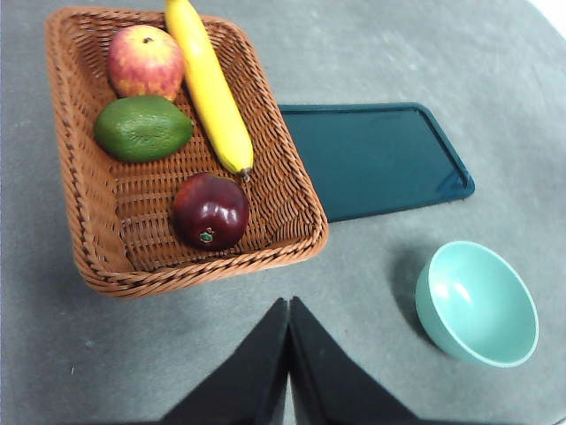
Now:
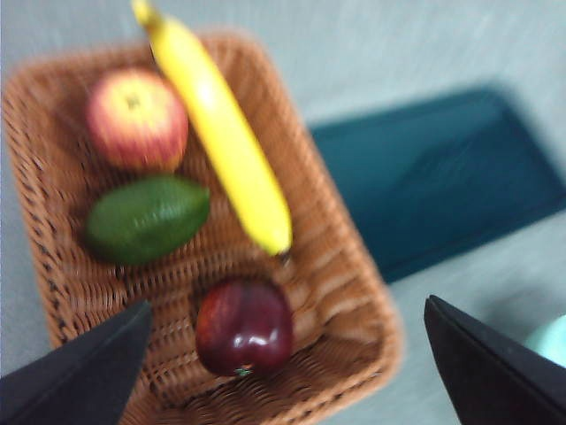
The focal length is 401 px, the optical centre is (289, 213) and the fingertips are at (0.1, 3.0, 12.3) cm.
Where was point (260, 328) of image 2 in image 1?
[224, 202]
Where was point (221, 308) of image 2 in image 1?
[197, 182]
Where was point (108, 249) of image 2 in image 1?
[111, 137]
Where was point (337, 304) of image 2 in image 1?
[284, 215]
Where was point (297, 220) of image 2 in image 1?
[258, 157]
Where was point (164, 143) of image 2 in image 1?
[164, 76]
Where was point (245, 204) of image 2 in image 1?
[219, 132]
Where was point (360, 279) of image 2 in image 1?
[301, 190]
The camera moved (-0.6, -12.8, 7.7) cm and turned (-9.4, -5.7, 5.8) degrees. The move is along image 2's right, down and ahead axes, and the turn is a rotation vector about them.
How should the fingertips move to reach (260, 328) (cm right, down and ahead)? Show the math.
Same point in image 1: (224, 202)
Lens distortion: small
Corrected for the turn = (224, 202) rotated by (9.4, 5.7, -5.8) degrees = (260, 141)
Disparity in y = 141 - 328 = -187 px
Pixels from centre = 141 - 213 = -72 px
Depth = (focal length * move down - pixels from centre * move ahead) / disparity = (401 * (-12.8) - (-72) * 7.7) / (-187) = (-5132.8 - (-554.4)) / (-187) = -4578.4 / (-187) = 24.5 cm
Right of the camera = (x - centre x) * depth / focal length = (260 - 289) * 24.5 / 401 = -1.8 cm
Down from the camera = (y - centre y) * depth / focal length = (328 - 213) * 24.5 / 401 = 7.0 cm
From the fingertips = (right, down, depth) - fingertips = (-1.8, 7.0, 24.5) - (0.1, 3.0, 12.3) = (-1.9, 4.0, 12.2) cm
Between the fingers? no
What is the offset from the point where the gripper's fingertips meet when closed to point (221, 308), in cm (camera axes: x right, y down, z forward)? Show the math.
Same point in image 1: (197, 182)
Lens distortion: small
Corrected for the turn = (197, 182) rotated by (9.4, 5.7, -5.8) degrees = (230, 123)
Disparity in y = 123 - 308 = -185 px
Pixels from centre = 123 - 213 = -90 px
Depth = (focal length * move down - pixels from centre * move ahead) / disparity = (401 * (-12.8) - (-90) * 7.7) / (-185) = (-5132.8 - (-693)) / (-185) = -4439.8 / (-185) = 24.0 cm
Right of the camera = (x - centre x) * depth / focal length = (221 - 289) * 24.0 / 401 = -4.1 cm
Down from the camera = (y - centre y) * depth / focal length = (308 - 213) * 24.0 / 401 = 5.7 cm
From the fingertips = (right, down, depth) - fingertips = (-4.1, 5.7, 24.0) - (0.1, 3.0, 12.3) = (-4.2, 2.7, 11.7) cm
Between the fingers? no
